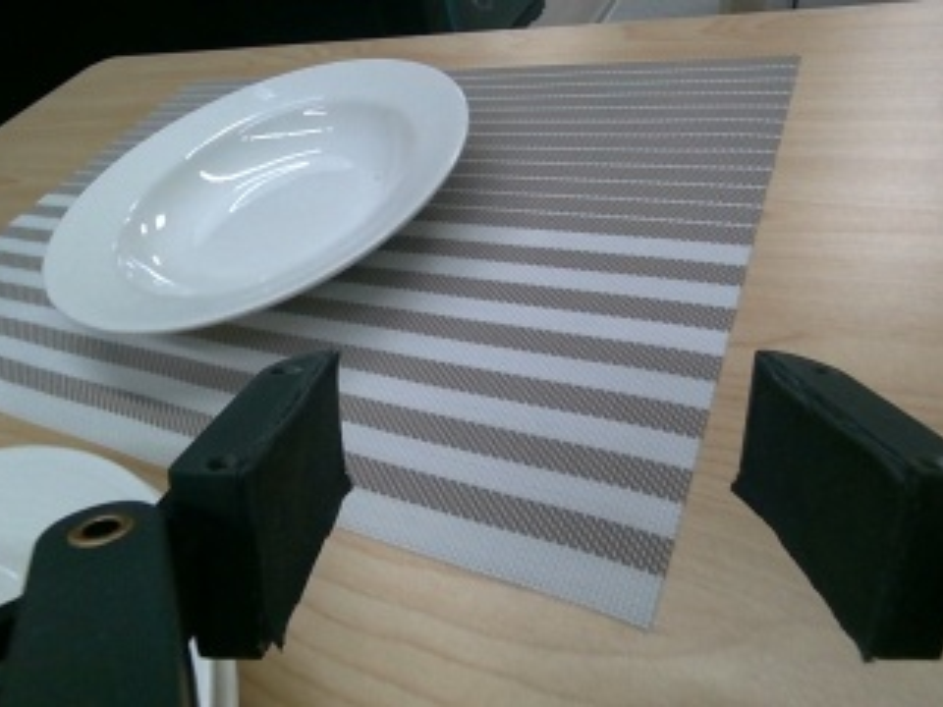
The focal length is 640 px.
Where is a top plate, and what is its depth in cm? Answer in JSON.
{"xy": [272, 184], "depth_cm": 35.5}
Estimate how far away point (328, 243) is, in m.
0.308
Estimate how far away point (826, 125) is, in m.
0.281
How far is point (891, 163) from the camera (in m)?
0.255
